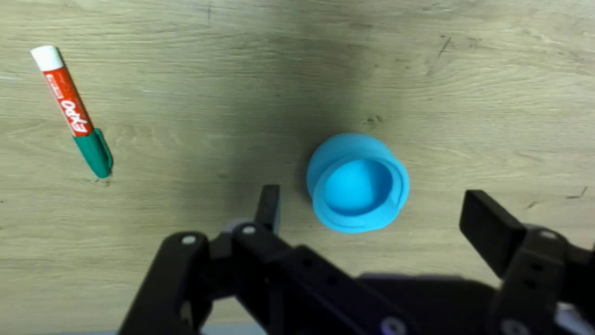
(1) Find a bowl and give the pixel. If it isn't there, say "NOT_FOUND".
Solution: (356, 221)
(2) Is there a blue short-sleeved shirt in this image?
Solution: No.
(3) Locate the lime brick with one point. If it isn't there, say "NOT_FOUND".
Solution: NOT_FOUND
(4) What is the depth value of the spot at (178, 61)? Use centimetres. No need to be exact. Digits only.
Solution: 32
(5) Between the spot at (176, 244) and the spot at (368, 149), what's the distance? Use centimetres. No need to be exact. Digits only.
Solution: 26
